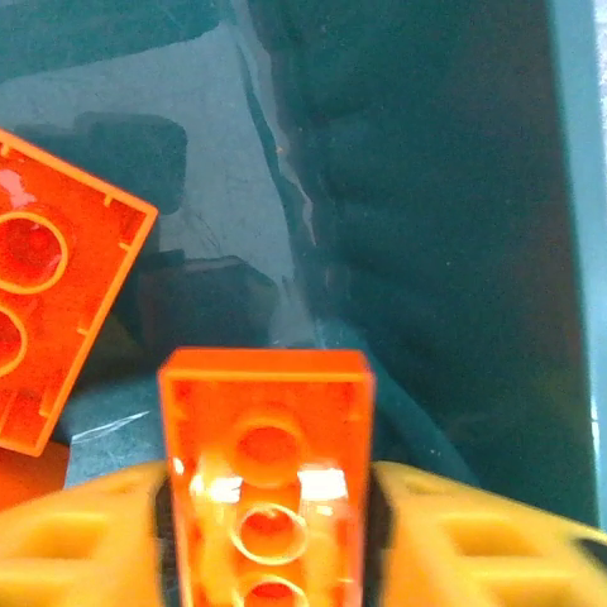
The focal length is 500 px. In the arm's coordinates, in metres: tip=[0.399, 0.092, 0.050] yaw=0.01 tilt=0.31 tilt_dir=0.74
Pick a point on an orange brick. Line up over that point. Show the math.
Orange brick: pixel (267, 410)
Spot straight below the gripper: (273, 485)
Error right in the image: about -0.003 m
Error up in the image: about 0.020 m
Image right, in the arm's axes = (cos(yaw), sin(yaw)) = (cos(0.01), sin(0.01)) = (1.000, 0.010)
Image up, in the arm's axes = (-sin(yaw), cos(yaw)) = (-0.010, 1.000)
Move = error right * image right + error up * image up = -0.003 * (1.000, 0.010) + 0.020 * (-0.010, 1.000) = (-0.003, 0.020) m
Goal = tip + move = (0.399, 0.092) + (-0.003, 0.020) = (0.396, 0.112) m
Length of the move = sqrt((-0.003)^2 + 0.020^2) = 0.02022 m
Lined up before moving (within 0.02 m)? 0.02022 >= 0.02, so no
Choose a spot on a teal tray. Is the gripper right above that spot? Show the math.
Teal tray: pixel (457, 228)
Spot straight below the gripper: (273, 485)
Error right in the image: about 0.024 m
Error up in the image: about 0.049 m
Image right, in the arm's axes = (cos(yaw), sin(yaw)) = (cos(0.01), sin(0.01)) = (1.000, 0.010)
Image up, in the arm's axes = (-sin(yaw), cos(yaw)) = (-0.010, 1.000)
Move = error right * image right + error up * image up = 0.024 * (1.000, 0.010) + 0.049 * (-0.010, 1.000) = (0.024, 0.049) m
Goal = tip + move = (0.399, 0.092) + (0.024, 0.049) = (0.423, 0.141) m
Length of the move = sqrt(0.024^2 + 0.049^2) = 0.055 m
Lined up (within 0.02 m)? 0.055 >= 0.02, so no
